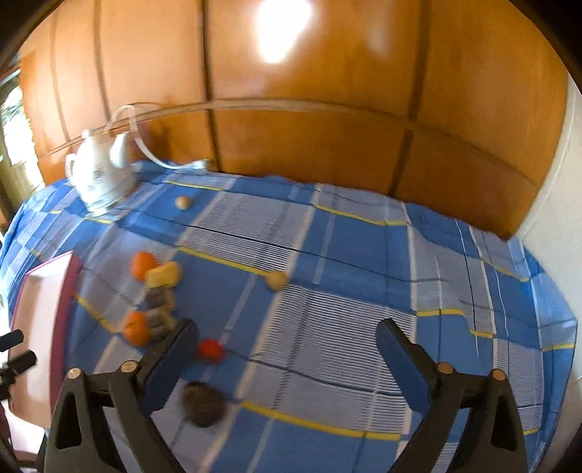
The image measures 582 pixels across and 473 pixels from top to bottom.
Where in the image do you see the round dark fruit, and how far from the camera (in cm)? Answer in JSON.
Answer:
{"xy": [204, 404], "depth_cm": 15.5}

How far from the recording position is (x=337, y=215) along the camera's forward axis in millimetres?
360

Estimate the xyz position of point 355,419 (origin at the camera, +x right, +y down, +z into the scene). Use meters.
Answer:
(0.066, 0.158, 0.164)

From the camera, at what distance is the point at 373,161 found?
37.5cm

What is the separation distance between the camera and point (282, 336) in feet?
0.75

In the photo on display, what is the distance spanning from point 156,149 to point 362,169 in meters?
0.51

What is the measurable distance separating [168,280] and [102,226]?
26.5 centimetres

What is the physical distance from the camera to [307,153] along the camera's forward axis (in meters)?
0.40

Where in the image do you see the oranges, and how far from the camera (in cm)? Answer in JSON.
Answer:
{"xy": [138, 328], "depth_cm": 18.9}

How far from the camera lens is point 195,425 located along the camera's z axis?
0.15 meters

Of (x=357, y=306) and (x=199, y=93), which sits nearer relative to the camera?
(x=357, y=306)

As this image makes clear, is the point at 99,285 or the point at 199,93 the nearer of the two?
the point at 99,285

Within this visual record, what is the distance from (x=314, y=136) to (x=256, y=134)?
117mm

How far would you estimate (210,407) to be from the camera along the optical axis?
0.504 feet

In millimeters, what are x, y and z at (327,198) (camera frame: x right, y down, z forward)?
(75, -100, 389)

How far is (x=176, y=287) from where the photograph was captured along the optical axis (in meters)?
0.27

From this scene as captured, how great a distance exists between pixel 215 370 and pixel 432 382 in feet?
0.67

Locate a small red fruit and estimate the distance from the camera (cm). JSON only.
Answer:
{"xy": [211, 350], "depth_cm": 19.4}

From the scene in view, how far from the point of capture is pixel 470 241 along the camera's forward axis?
1.071 ft

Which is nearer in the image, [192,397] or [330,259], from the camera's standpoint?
[192,397]
